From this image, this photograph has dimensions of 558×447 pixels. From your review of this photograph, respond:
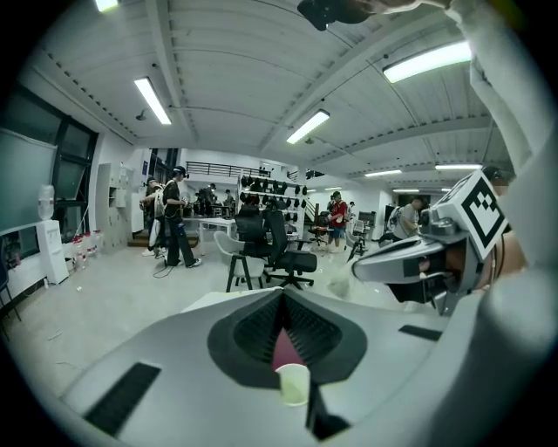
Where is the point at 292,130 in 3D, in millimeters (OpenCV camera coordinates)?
(304, -2019, 2451)

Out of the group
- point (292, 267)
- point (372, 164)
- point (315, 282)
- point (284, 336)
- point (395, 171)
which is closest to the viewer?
point (284, 336)

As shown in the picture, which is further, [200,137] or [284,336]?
[200,137]

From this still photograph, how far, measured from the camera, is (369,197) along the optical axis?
14.728 ft

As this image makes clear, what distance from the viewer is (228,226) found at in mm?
2134

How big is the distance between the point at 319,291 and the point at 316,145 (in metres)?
3.364

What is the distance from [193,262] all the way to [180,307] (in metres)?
0.989

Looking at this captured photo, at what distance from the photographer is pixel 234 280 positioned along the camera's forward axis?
67.66 inches

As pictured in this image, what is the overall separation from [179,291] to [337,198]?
3.749 meters

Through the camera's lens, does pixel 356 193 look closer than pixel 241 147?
No

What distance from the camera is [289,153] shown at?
3.748 meters

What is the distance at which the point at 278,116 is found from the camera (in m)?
2.111

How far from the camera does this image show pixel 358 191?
4689 mm

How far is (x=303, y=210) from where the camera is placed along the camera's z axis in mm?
3851

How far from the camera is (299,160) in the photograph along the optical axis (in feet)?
13.124

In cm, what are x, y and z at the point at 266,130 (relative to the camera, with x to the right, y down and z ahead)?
(-27.4, -217.1, 263.8)

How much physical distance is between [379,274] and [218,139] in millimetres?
4150
